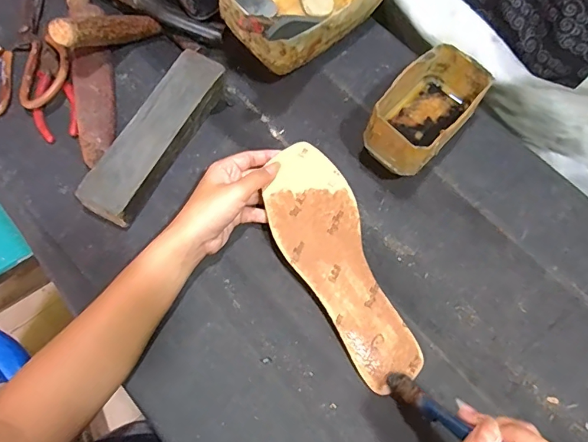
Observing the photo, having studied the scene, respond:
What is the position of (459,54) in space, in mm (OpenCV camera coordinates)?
(169, -170, 453)

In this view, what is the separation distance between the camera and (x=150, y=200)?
17.76 inches

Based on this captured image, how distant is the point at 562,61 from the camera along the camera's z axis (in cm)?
55.0

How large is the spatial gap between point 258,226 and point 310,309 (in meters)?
0.097

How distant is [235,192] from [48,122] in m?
0.240

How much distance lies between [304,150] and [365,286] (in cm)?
14.7

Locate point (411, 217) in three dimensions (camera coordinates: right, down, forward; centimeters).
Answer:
(12.9, -0.4, 48.8)

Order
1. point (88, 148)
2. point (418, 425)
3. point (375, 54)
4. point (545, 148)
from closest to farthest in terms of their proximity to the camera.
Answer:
point (418, 425)
point (88, 148)
point (375, 54)
point (545, 148)

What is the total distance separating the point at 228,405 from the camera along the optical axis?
1.260 ft

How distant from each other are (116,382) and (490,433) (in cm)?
28.1

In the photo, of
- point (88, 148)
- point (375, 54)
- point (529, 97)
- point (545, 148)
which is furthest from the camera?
point (545, 148)

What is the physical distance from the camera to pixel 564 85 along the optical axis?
577 mm

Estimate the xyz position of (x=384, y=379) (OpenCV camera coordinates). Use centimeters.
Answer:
(7.9, 13.9, 39.2)

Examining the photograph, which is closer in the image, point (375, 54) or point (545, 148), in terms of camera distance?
point (375, 54)

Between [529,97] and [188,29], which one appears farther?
[529,97]

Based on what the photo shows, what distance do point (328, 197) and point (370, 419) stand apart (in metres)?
0.202

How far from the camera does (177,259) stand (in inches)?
14.92

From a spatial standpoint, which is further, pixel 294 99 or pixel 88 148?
pixel 294 99

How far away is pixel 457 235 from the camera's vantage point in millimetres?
470

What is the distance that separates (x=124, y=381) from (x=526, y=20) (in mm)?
609

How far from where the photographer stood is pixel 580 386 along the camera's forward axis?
0.428 meters

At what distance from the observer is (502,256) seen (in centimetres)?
45.4

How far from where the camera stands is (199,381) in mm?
389
